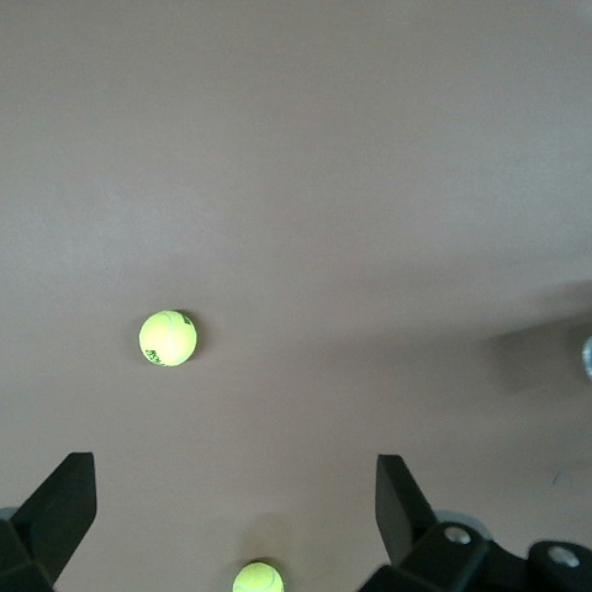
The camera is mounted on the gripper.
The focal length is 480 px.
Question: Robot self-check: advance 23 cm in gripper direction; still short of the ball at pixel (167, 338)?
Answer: yes

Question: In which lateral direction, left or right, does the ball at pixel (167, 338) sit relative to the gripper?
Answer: Pretty sure it's left.

